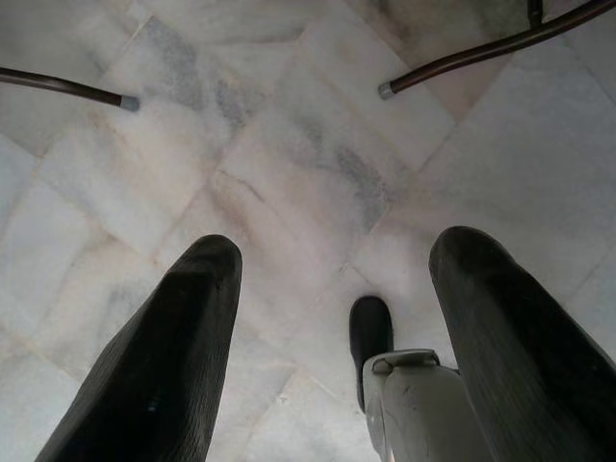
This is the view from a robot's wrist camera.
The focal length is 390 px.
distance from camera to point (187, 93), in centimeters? About 67.8cm
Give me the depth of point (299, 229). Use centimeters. About 65.6cm
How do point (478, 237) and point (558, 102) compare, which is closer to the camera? Point (478, 237)
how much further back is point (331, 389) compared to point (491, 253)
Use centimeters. About 55.6cm
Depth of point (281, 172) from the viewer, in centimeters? About 66.2cm
